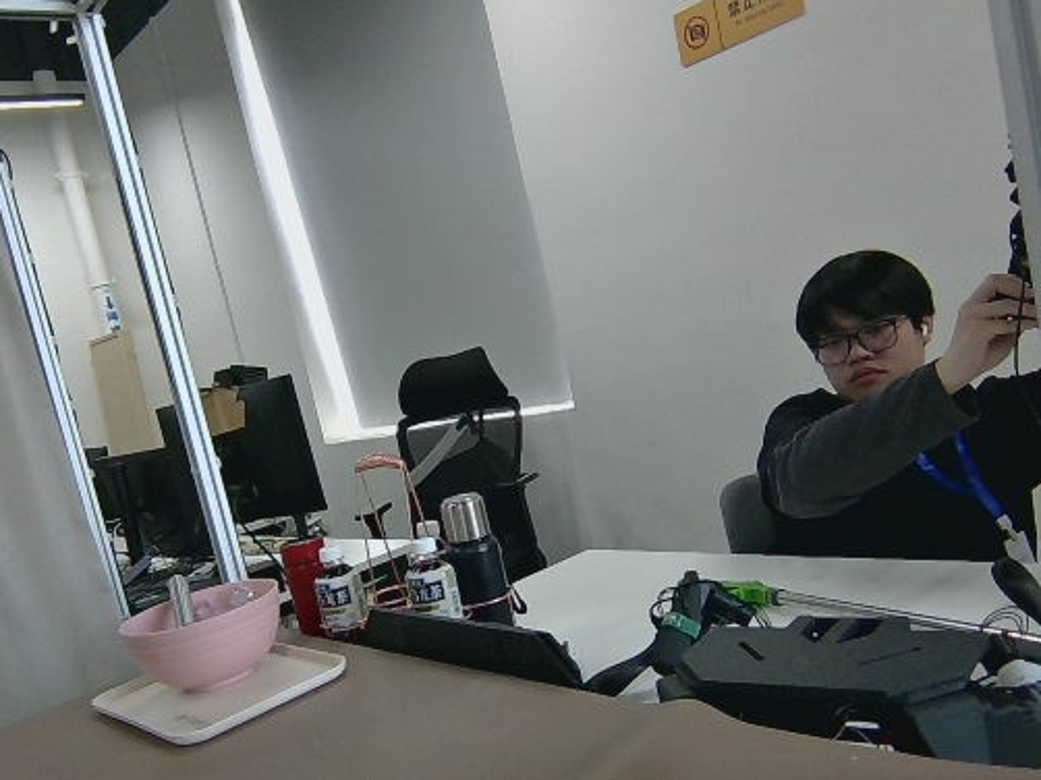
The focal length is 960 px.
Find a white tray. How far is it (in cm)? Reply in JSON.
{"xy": [183, 716], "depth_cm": 109.4}
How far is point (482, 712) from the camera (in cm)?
90.6
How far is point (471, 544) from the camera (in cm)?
124.6
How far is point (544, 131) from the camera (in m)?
3.17
